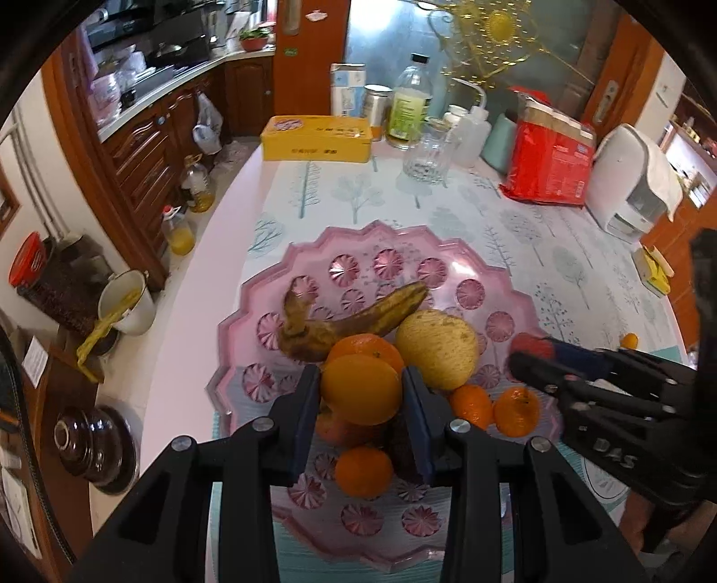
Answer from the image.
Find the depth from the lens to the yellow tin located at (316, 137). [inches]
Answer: Approx. 15.0 in
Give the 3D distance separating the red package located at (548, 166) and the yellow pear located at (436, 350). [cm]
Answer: Approx. 45.9 cm
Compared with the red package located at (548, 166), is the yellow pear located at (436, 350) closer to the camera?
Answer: Yes
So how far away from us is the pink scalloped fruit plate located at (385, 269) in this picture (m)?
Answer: Approx. 0.257 m
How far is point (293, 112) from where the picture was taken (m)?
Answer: Approx. 0.496 m
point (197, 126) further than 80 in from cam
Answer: No
